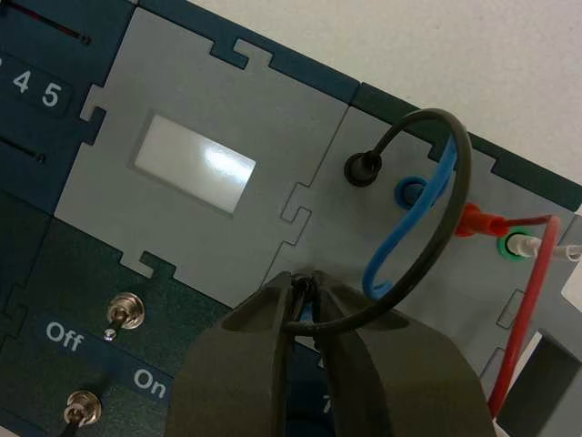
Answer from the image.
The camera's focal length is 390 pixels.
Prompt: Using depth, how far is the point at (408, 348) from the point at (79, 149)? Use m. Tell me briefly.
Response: The estimated distance from the point at (79, 149) to the point at (408, 348) is 0.158 m.

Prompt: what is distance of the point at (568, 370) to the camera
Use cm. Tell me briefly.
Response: The point at (568, 370) has a depth from the camera of 16.4 cm.

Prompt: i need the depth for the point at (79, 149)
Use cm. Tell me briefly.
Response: Seen from the camera, the point at (79, 149) lies at a depth of 16.7 cm.

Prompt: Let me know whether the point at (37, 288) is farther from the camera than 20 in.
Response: No

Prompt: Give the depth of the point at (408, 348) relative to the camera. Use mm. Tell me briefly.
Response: The depth of the point at (408, 348) is 78 mm.

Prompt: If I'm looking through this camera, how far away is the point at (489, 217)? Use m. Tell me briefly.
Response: The z-distance from the camera to the point at (489, 217) is 0.131 m.

